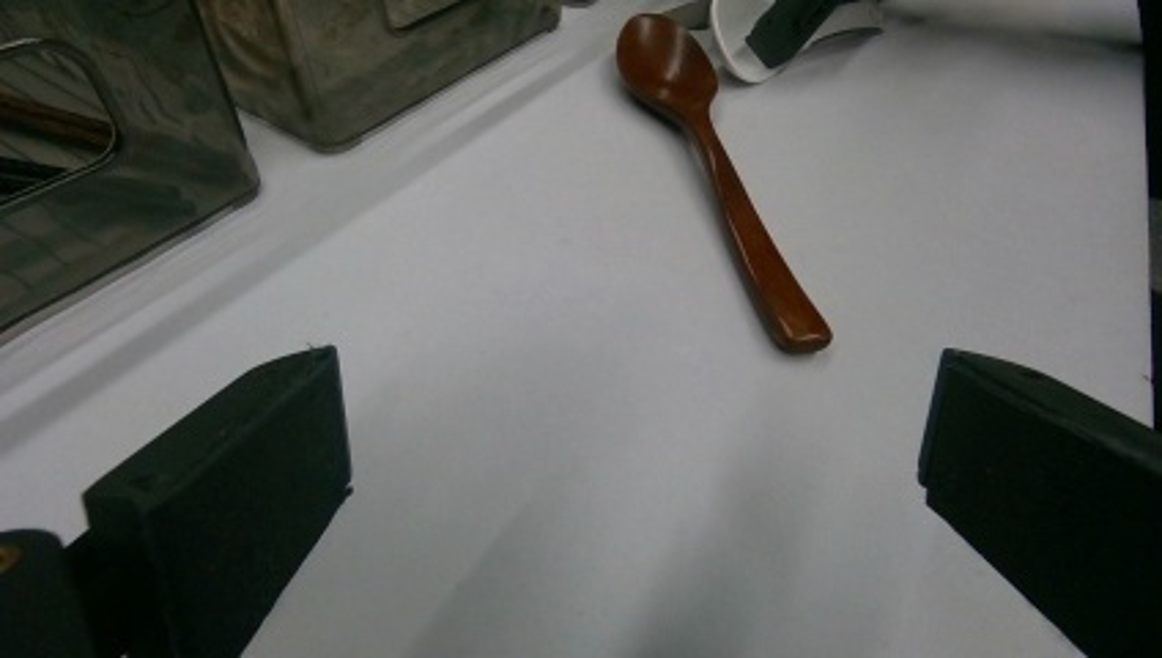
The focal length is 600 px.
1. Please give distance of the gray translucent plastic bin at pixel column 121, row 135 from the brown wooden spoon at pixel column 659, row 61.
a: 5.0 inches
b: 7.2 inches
b
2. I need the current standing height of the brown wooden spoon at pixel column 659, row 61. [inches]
0.8 inches.
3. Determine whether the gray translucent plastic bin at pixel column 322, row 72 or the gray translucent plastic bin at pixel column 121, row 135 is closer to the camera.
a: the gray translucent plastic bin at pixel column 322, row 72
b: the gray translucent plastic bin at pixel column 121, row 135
b
